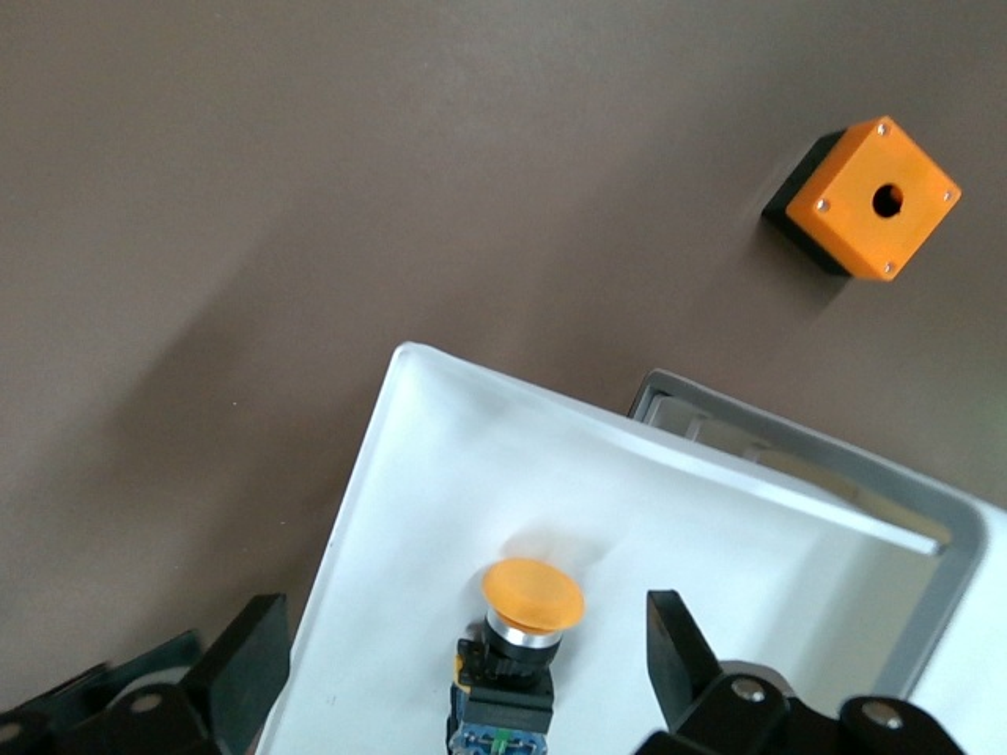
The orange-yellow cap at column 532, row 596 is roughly 3.8 cm across.
